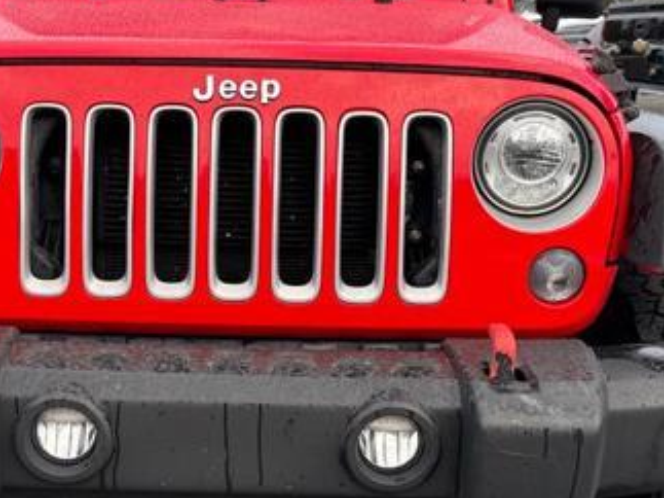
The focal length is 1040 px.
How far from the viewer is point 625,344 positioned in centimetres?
210

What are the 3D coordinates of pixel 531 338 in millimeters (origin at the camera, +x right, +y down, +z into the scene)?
(377, 170, 2021)

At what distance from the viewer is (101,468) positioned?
1.72m

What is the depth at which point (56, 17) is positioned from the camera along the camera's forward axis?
2194 millimetres

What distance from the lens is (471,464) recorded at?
5.68 ft

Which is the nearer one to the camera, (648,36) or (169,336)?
(169,336)

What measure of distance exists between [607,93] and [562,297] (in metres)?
0.39

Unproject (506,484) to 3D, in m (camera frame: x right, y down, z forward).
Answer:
(0.28, 0.39, 1.74)

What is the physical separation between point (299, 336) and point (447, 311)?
0.28 m

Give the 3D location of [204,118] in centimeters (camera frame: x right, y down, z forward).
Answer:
(-23, -23, 185)

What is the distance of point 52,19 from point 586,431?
1344 mm

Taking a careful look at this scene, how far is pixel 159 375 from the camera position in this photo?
174 centimetres

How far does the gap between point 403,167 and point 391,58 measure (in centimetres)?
20

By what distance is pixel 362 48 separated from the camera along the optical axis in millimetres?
1907

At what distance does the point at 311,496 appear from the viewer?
177 cm

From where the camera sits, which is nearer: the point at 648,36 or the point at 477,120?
the point at 477,120

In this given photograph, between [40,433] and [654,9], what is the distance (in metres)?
7.39

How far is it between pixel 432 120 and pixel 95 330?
74cm

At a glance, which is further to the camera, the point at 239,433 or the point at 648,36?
the point at 648,36

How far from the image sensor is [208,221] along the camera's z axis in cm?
186

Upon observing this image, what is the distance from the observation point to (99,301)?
6.21 feet
